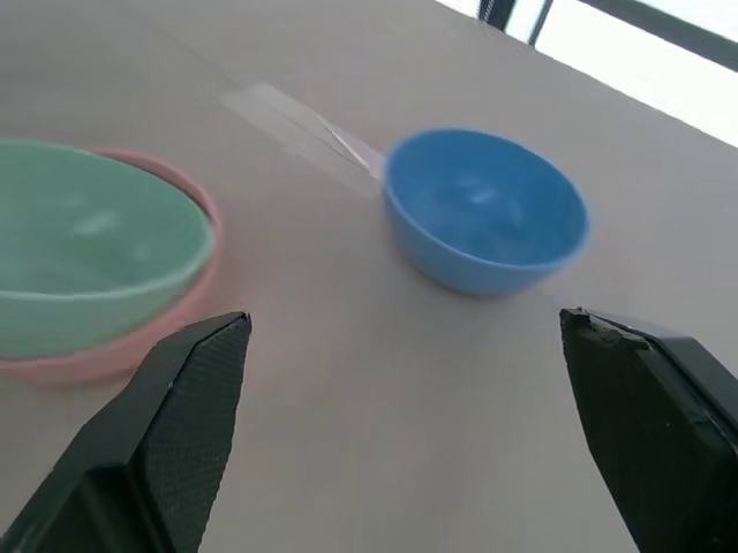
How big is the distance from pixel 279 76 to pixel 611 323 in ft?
1.415

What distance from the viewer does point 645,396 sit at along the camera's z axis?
69 millimetres

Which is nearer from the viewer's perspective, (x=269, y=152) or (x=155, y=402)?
(x=155, y=402)

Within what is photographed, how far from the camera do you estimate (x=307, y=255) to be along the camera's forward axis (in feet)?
1.010

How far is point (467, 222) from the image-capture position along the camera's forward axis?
32.8 cm

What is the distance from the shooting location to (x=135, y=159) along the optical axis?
1.002 feet

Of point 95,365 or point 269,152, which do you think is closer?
point 95,365

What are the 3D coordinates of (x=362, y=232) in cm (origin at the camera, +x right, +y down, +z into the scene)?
(0.0, -3.2, 33.3)

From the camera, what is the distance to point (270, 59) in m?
0.460

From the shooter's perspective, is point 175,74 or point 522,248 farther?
point 175,74

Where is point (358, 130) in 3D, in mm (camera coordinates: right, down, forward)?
(-4, -131, 408)

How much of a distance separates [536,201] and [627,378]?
0.912 feet

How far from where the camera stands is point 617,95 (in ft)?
1.795

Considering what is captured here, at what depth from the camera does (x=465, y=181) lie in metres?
0.330

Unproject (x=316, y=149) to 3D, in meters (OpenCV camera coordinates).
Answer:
(-0.039, -0.107, 0.382)

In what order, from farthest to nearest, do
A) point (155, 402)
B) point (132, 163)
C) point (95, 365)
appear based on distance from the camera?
point (132, 163), point (95, 365), point (155, 402)

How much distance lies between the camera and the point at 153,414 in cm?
6.0

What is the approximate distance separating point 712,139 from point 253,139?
20.39 inches

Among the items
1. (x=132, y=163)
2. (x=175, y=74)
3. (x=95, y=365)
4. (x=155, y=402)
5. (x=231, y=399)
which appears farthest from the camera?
(x=175, y=74)

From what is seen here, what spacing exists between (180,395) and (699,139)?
634 millimetres

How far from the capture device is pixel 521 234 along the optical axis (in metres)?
0.326

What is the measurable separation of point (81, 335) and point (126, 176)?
4.04 inches

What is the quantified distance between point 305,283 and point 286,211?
0.067 metres
